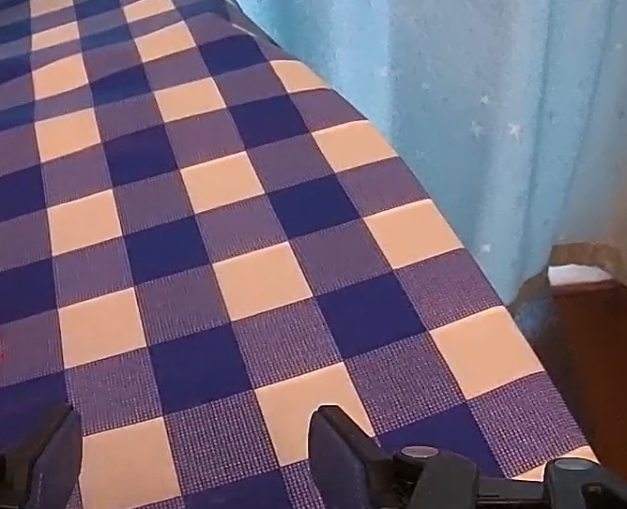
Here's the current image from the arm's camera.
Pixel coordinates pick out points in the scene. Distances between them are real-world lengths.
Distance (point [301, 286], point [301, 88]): 11.5 centimetres.
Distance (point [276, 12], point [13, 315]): 59.4 centimetres.
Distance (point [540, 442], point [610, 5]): 73.3 centimetres.
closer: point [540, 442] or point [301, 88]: Point [540, 442].
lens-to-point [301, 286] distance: 23.5 centimetres.
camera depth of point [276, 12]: 74.7 centimetres.
